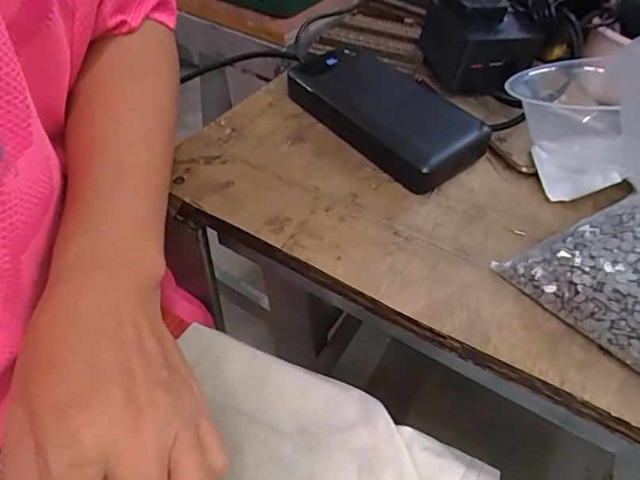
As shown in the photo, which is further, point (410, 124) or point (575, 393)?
point (410, 124)

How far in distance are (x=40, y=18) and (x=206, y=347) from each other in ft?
0.590

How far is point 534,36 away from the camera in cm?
37.0

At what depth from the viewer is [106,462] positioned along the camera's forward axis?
15.4 centimetres

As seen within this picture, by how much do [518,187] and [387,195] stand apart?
0.095 meters

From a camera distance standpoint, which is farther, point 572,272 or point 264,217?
point 264,217

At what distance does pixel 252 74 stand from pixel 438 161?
0.398m

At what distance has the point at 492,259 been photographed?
10.69 inches

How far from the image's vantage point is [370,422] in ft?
0.751

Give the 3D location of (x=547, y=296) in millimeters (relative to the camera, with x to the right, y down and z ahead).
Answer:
(123, 30, 242)

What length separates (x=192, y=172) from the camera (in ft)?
1.017

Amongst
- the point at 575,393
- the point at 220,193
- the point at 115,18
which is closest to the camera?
the point at 575,393

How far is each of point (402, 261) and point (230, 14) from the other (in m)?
0.469

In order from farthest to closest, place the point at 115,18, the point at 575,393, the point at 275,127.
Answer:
the point at 275,127
the point at 115,18
the point at 575,393

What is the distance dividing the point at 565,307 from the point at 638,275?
0.036 m

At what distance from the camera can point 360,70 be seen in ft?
1.197

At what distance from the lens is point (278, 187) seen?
304mm

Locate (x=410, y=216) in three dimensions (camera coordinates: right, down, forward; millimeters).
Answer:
(58, -15, 289)

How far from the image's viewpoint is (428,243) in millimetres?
275

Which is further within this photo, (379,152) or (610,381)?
(379,152)

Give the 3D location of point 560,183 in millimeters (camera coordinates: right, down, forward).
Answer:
(164, -39, 305)

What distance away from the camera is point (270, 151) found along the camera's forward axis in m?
0.330

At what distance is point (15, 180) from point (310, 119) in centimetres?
22.3
